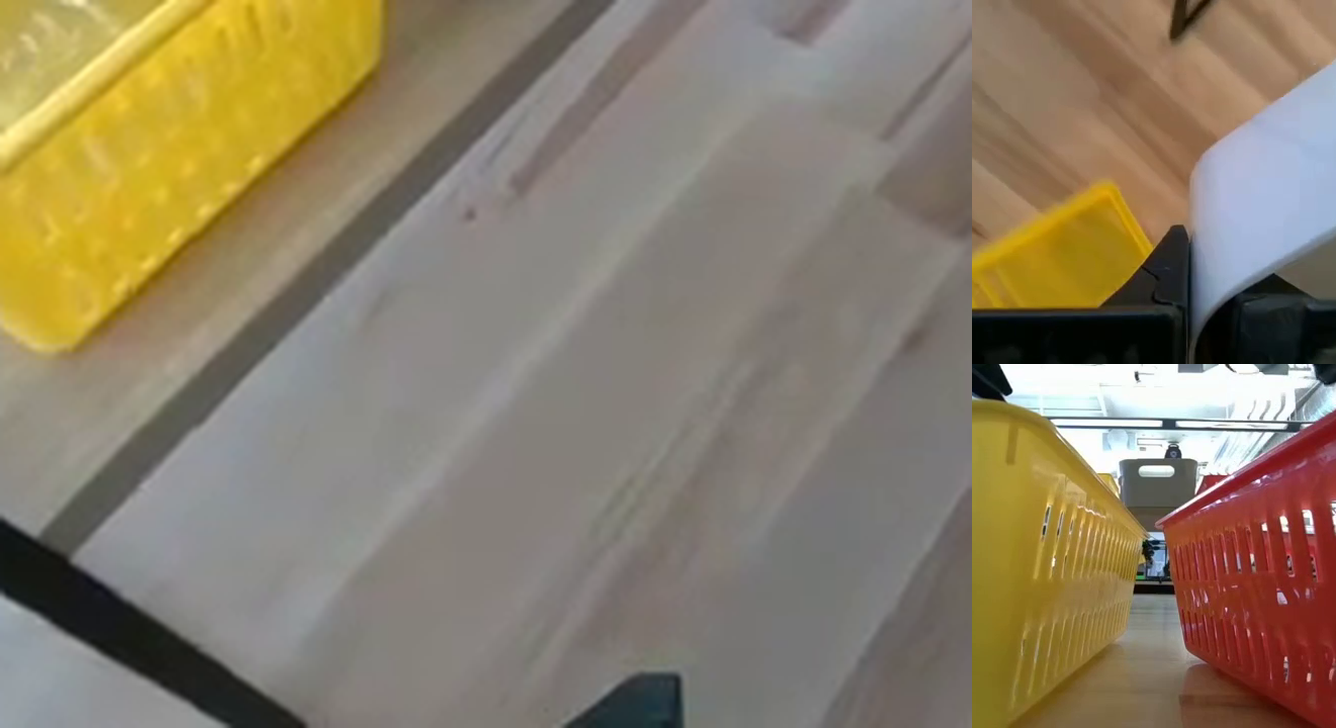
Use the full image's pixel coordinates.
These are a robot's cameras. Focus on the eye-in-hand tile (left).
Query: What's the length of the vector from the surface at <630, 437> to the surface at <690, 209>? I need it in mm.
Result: 90 millimeters or so.
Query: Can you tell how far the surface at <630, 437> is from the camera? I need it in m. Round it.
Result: 0.40 meters from the camera.
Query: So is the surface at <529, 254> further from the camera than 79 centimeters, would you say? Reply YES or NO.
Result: NO.
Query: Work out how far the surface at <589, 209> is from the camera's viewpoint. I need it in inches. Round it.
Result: Estimated at 18 inches.
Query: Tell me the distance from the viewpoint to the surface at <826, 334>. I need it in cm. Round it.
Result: Roughly 41 centimeters from the viewpoint.
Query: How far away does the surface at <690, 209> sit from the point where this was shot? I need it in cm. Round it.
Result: Estimated at 45 centimeters.
